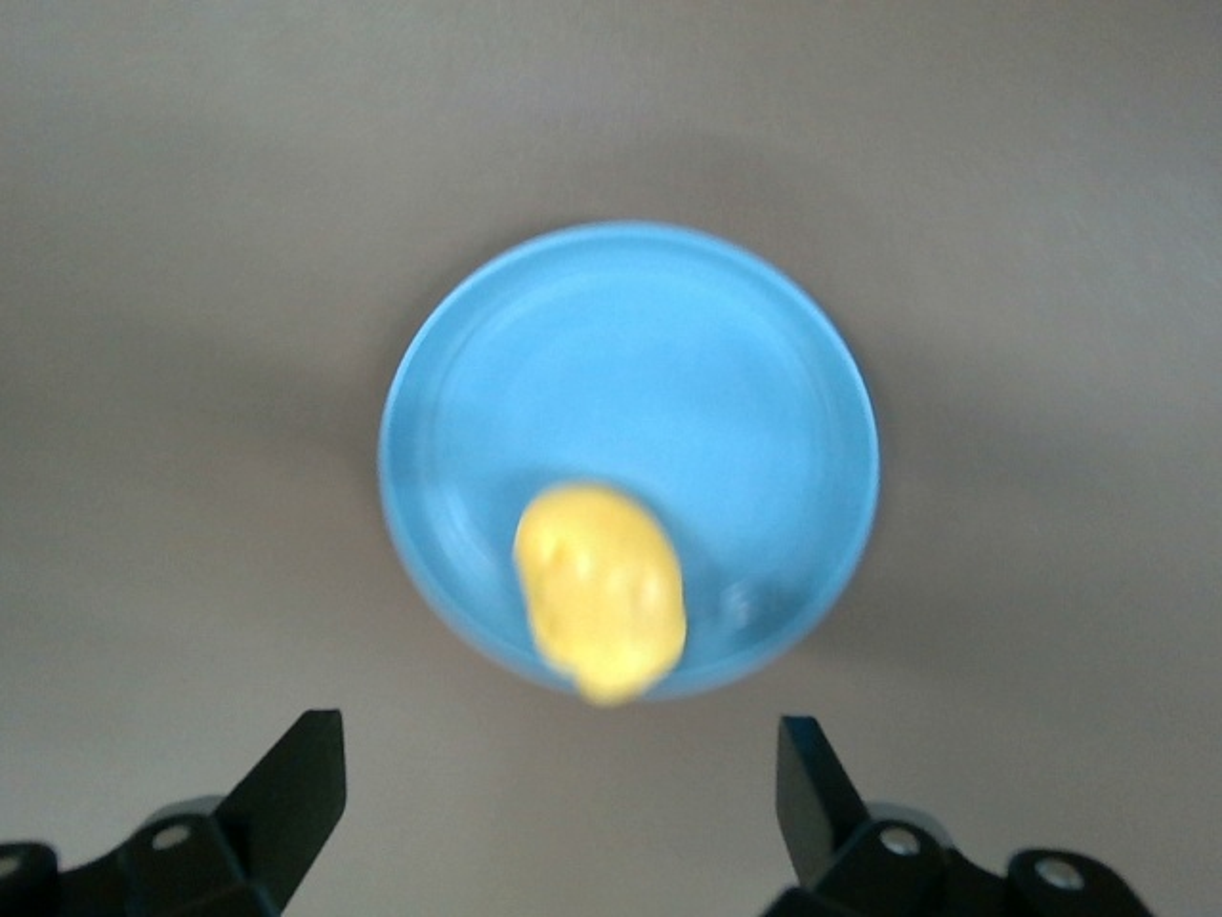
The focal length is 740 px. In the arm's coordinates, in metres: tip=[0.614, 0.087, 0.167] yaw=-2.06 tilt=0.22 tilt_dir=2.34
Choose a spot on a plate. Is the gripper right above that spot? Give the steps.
Plate: pixel (642, 358)
Where the gripper would land: (608, 499)
Gap right in the image ≈ 0.013 m
Gap up in the image ≈ 0.054 m
Image right, in the arm's axes = (cos(yaw), sin(yaw)) = (cos(-2.06), sin(-2.06)) = (-0.470, -0.883)
Image up, in the arm's axes = (-sin(yaw), cos(yaw)) = (0.883, -0.470)
Move = gap right × image right + gap up × image up = 0.013 × (-0.470, -0.883) + 0.054 × (0.883, -0.470) = (0.042, -0.037) m
New position = tip + move = (0.614, 0.087) + (0.042, -0.037) = (0.656, 0.050) m
Length of the move = √(0.042² + (-0.037)²) = 0.056 m
Lined up (within 0.02 m)? 0.056 ≥ 0.02, so no
